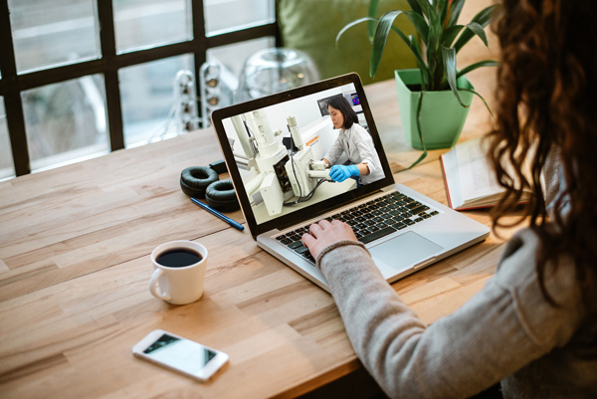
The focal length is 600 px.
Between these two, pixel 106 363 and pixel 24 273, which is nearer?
pixel 106 363

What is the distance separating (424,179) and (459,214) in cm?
20

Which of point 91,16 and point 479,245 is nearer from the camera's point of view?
point 479,245

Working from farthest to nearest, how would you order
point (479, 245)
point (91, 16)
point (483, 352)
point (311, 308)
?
1. point (91, 16)
2. point (479, 245)
3. point (311, 308)
4. point (483, 352)

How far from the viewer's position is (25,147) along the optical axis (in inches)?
84.4

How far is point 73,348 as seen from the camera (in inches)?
35.0

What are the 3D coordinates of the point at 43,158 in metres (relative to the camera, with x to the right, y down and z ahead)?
(-0.97, -0.16, 2.29)

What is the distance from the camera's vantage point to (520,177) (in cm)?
82

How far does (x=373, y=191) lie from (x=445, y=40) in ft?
1.47

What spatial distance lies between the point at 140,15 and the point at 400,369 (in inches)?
74.5

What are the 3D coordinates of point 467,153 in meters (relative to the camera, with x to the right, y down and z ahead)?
(0.40, -0.11, 1.45)

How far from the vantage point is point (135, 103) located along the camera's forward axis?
2.44m

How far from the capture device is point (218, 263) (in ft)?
3.59

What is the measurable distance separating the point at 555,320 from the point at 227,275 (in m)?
0.56

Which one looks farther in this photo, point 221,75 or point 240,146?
point 221,75

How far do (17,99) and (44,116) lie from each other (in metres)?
0.18

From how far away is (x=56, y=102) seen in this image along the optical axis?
2.24 meters

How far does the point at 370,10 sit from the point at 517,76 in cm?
91

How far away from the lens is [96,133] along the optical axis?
7.94 ft

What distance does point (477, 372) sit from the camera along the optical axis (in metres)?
0.74

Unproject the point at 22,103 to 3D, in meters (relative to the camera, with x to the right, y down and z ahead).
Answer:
(-0.96, -0.33, 2.09)

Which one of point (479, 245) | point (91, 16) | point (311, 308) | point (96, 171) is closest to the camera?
point (311, 308)

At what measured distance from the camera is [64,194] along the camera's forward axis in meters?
1.32
